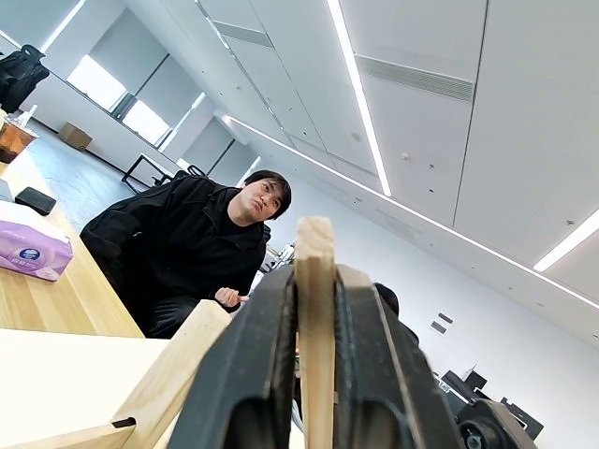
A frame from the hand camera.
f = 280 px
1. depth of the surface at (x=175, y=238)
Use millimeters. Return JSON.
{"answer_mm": 970}
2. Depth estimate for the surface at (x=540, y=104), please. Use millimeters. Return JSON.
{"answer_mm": 1727}
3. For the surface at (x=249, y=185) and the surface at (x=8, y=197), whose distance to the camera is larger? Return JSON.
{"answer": "surface at (x=249, y=185)"}
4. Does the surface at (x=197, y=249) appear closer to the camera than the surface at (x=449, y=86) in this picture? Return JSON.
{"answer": true}
